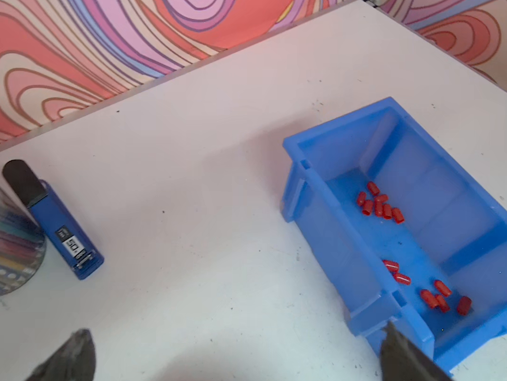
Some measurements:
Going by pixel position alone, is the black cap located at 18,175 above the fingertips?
Yes.
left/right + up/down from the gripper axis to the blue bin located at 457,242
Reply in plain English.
To line the gripper up with the blue bin located at 457,242 in its own frame, it should move 24.5 centimetres to the right and 13.8 centimetres down.
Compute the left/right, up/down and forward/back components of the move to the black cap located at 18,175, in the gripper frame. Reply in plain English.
In the end effector's own frame, reaching the black cap located at 18,175 takes a move of 24.8 centimetres to the left, 8.6 centimetres down and 26.2 centimetres forward.
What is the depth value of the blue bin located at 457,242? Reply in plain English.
In camera coordinates, the blue bin located at 457,242 has a depth of 34.8 centimetres.
